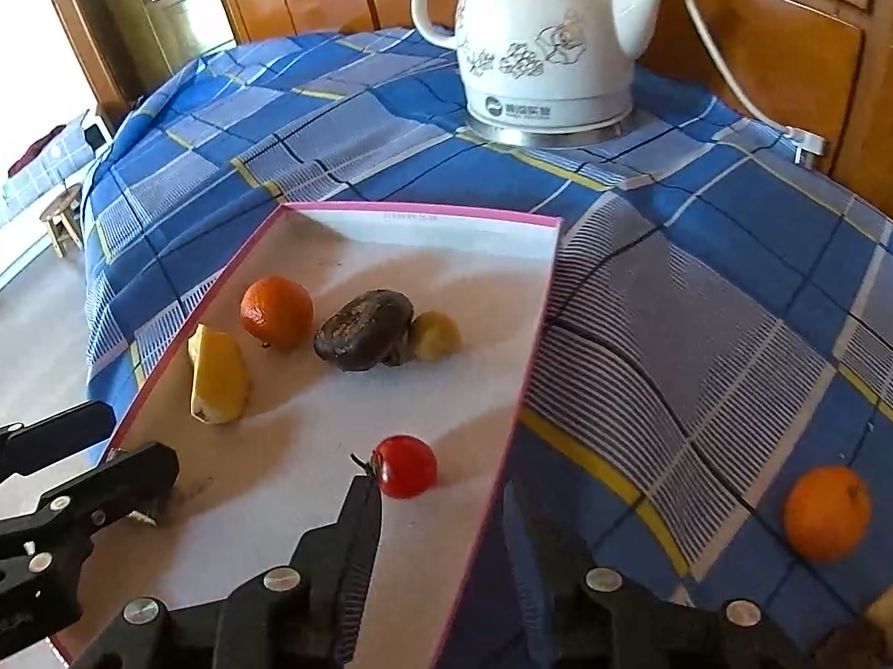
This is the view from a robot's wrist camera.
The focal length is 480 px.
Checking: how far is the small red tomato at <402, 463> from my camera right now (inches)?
Roughly 7 inches.
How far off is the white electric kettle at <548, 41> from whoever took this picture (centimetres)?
Roughly 28 centimetres.
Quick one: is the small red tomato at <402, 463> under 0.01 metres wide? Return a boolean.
False
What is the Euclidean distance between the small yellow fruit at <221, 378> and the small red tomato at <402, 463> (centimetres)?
Roughly 11 centimetres.
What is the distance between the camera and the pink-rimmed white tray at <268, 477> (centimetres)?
Roughly 21 centimetres.
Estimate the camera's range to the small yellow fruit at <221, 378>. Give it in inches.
Roughly 9 inches.
